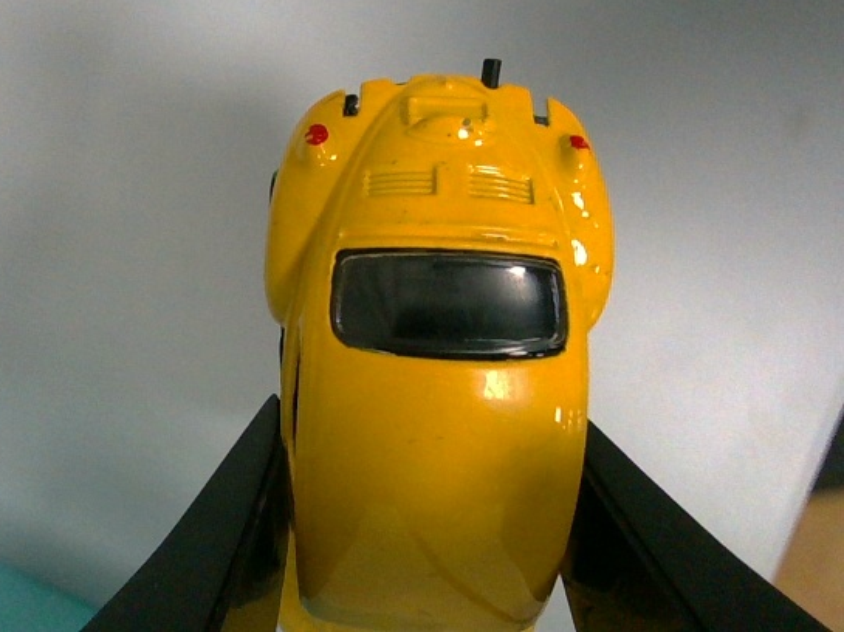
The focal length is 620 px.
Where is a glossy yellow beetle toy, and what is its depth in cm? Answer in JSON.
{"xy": [435, 400], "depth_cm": 6.8}
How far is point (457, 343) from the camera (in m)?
0.069
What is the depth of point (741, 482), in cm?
17.7
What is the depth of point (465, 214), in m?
0.070
